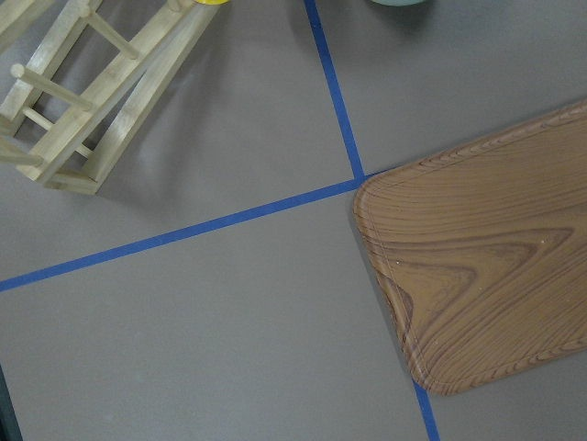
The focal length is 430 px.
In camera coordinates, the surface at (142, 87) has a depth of 40cm.
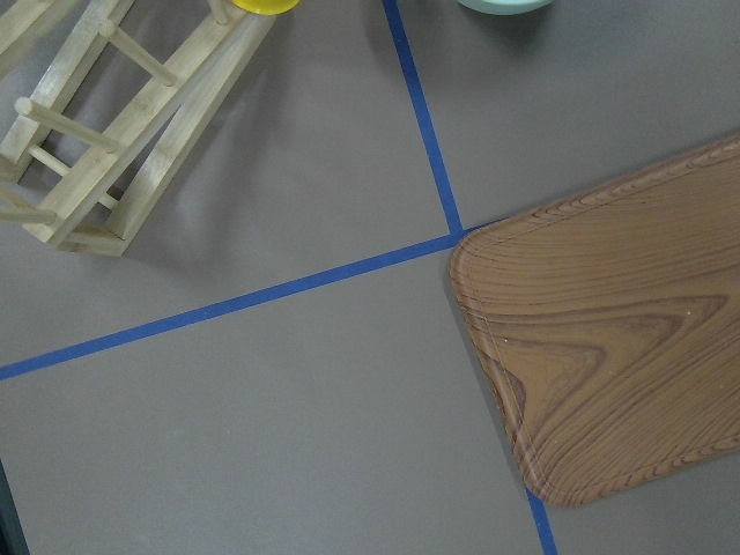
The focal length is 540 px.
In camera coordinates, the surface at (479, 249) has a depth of 39cm.
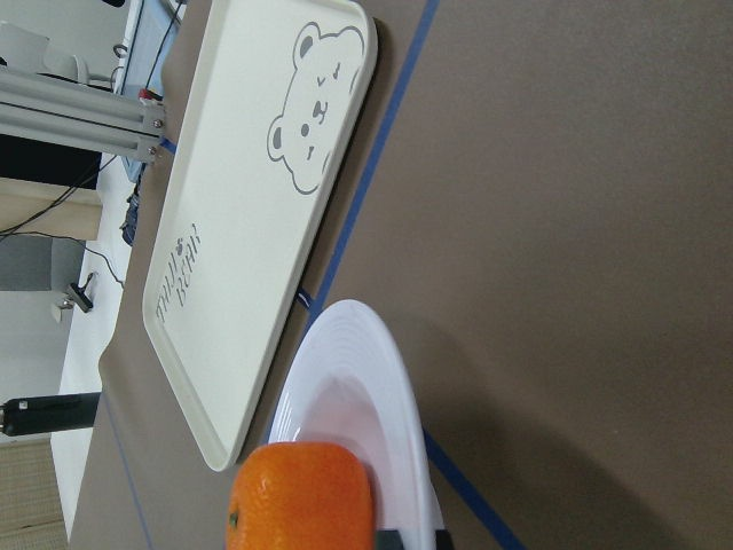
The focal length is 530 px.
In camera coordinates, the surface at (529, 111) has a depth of 24cm.
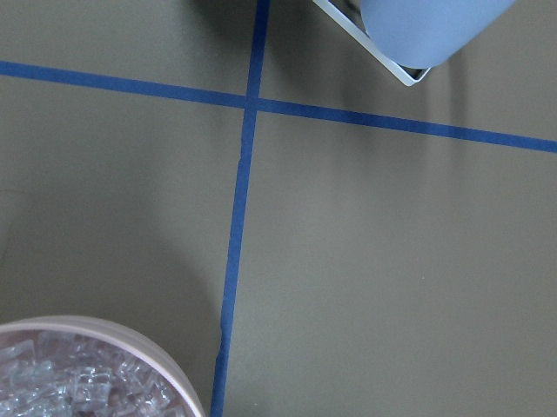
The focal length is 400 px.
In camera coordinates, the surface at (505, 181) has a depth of 36cm.
